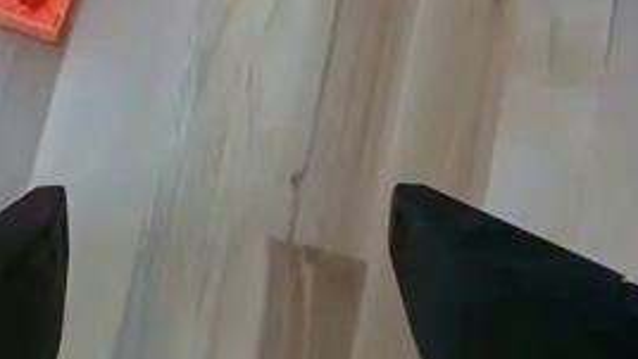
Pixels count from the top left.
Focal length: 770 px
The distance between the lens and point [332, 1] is 0.306 meters.
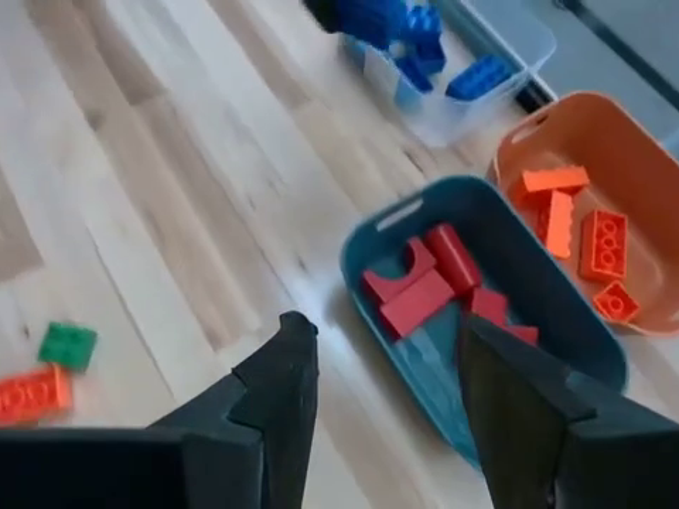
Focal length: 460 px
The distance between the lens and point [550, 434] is 0.066 meters.
